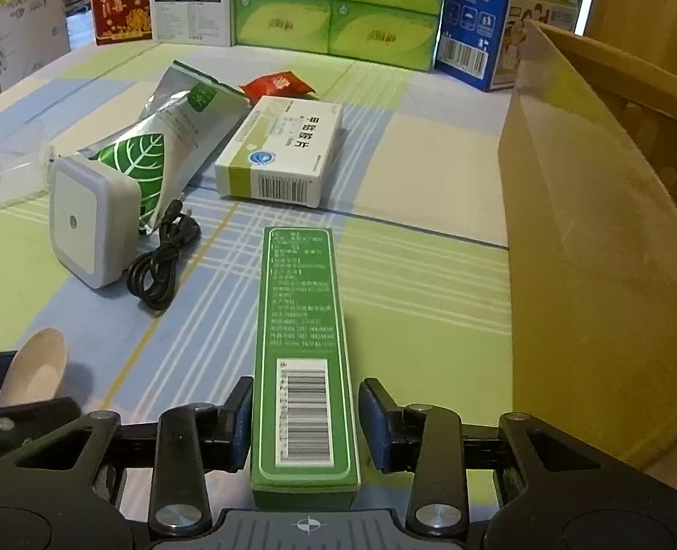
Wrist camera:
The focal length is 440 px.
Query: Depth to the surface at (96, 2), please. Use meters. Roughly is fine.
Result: About 0.49 meters
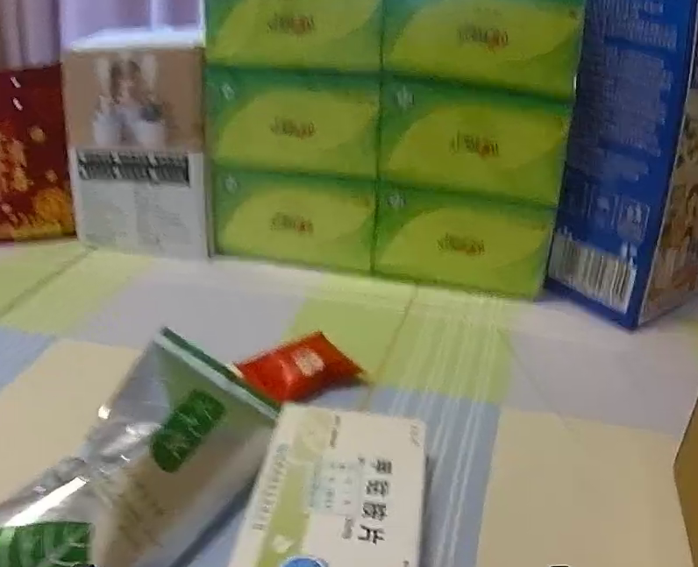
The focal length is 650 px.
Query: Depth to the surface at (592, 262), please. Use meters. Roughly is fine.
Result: About 0.48 meters
